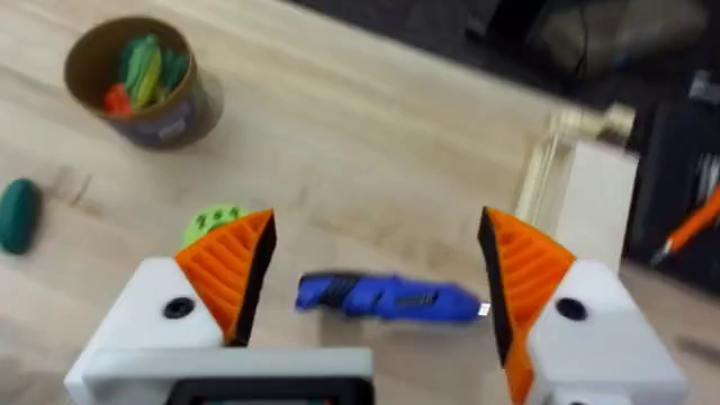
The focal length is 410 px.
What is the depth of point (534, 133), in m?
0.577
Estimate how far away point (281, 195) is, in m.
0.523
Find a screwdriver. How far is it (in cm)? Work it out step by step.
Location: (387, 298)
Edge pixels: (390, 320), (393, 275)
Span in the image = sqrt((393 - 390)^2 + (320 - 275)^2) = 45 px
Actual span: about 4.9 cm
Distance from the camera = focal length * actual span / span in the image = 410 * 4.9 / 45 = 44.6 cm
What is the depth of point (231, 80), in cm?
57.8
